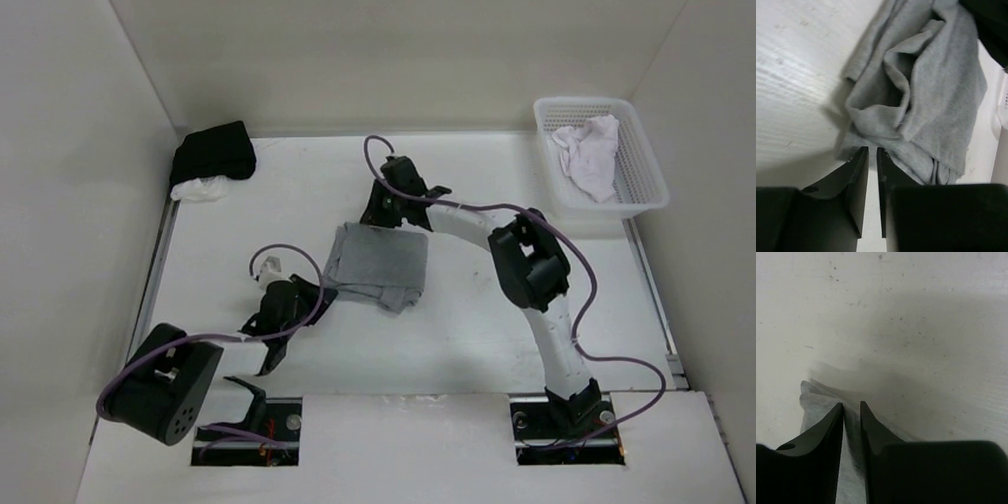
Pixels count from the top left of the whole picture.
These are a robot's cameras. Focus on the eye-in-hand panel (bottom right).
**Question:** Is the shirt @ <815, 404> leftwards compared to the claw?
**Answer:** yes

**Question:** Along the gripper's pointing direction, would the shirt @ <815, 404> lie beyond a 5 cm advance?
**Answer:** no

